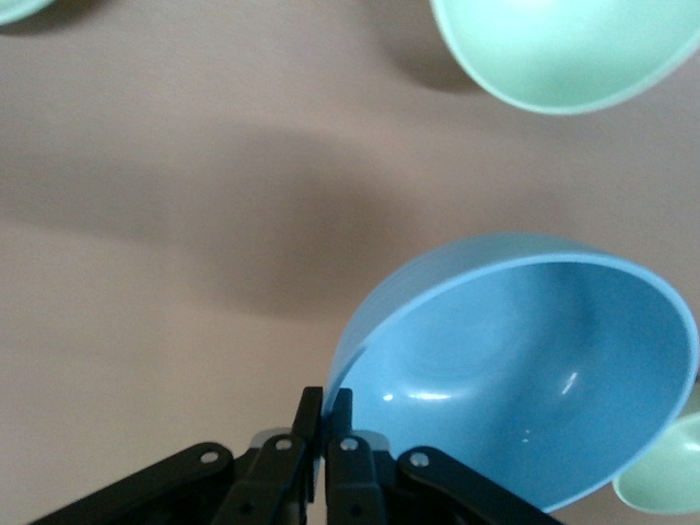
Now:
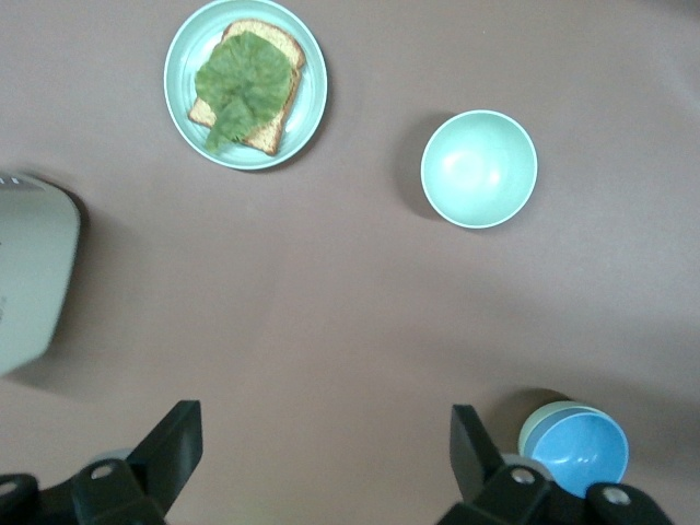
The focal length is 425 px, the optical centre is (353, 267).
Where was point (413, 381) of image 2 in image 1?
hidden
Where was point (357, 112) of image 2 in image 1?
out of view
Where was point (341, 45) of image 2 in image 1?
out of view
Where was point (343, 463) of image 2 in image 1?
hidden
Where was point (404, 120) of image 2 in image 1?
out of view
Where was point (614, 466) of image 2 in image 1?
out of view
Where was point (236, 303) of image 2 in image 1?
[104, 301]
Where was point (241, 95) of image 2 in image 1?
out of view
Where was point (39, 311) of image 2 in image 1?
out of view
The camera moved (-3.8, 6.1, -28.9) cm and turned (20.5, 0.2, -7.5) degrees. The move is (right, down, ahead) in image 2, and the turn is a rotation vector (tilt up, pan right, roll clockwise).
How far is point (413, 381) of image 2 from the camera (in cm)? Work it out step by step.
In image 1: hidden, so can't triangulate
Depth: about 59.3 cm
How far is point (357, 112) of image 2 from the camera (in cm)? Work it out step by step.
In image 1: out of view, so can't triangulate
Depth: about 53.6 cm
